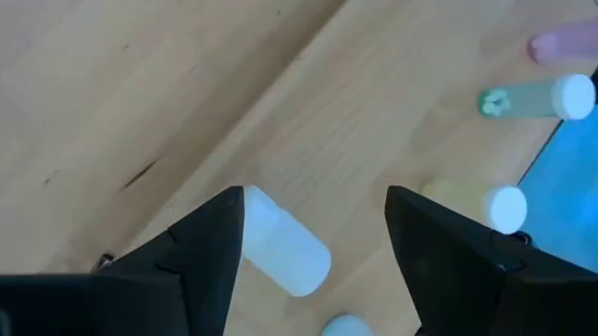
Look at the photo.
Q: Check whether the end effector's approach axis comes within 3.6 centimeters of the white bottle at (x=285, y=252). Return a boolean.
A: False
Q: If we only count the gripper's forward direction, how far is the cap at (x=573, y=88) from the fingertips in cm?
A: 10.7 centimeters
Q: How should I move, left or right, to get my gripper in line with the cap at (x=573, y=88)?
A: Right
Q: To aim straight at the cap at (x=573, y=88), how far up or down in the end effector's frame should the gripper travel in cm?
A: Up 1.5 centimeters
Q: The white bottle at (x=285, y=252): how far in front of the fingers, along the direction the hand points in cm?
A: 6.4 centimeters
